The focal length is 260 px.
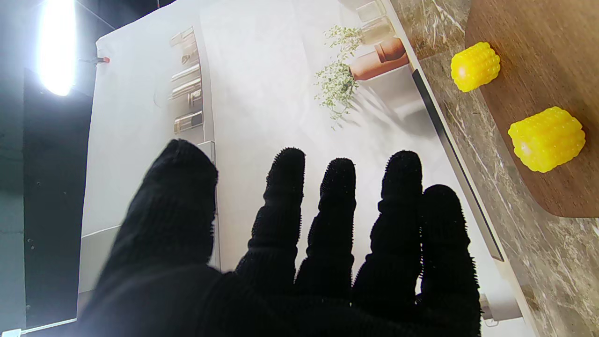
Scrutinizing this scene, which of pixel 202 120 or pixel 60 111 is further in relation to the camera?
pixel 60 111

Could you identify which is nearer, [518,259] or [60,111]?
[518,259]

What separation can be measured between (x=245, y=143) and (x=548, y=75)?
0.70m

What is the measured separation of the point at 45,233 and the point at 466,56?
2.73 meters

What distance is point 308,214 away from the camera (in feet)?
2.21

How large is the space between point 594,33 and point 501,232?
33.4cm

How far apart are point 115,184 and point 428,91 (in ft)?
3.46

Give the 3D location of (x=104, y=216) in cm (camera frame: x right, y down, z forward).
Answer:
(-70.3, 15.4, 90.0)

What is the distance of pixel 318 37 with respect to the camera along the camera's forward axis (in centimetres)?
81.1

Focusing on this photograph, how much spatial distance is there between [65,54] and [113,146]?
43.42 inches

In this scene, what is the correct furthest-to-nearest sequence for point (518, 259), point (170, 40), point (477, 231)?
1. point (170, 40)
2. point (477, 231)
3. point (518, 259)

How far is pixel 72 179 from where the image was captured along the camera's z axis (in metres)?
2.10

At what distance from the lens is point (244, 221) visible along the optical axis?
72.6 centimetres

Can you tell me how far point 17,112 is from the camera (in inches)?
68.53

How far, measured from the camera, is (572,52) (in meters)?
0.18

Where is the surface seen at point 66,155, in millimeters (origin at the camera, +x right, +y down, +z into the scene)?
(-1933, -138, 2069)

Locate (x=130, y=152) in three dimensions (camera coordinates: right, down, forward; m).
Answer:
(-0.643, -0.073, 0.948)

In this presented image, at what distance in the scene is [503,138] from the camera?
1.009ft

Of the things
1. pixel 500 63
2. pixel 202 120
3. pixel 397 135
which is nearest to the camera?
pixel 500 63

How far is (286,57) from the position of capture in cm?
83.4

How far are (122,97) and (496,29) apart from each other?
1245 millimetres

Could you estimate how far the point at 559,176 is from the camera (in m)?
0.23

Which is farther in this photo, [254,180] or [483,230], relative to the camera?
[254,180]
